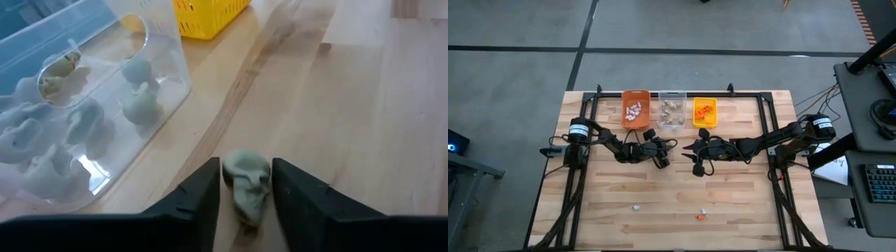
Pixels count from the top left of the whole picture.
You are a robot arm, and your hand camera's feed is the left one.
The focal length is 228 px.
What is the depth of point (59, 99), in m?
0.197
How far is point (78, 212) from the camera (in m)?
0.119
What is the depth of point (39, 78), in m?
0.192
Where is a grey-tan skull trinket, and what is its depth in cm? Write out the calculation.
Pixel: (246, 185)
Opposite edges: (246, 150), (246, 223)
Size in the image = 223 − 150 = 73 px
True size ≈ 3.2 cm
Depth = focal length × true size ÷ size in the image = 228 × 3.2 ÷ 73 = 10.0 cm
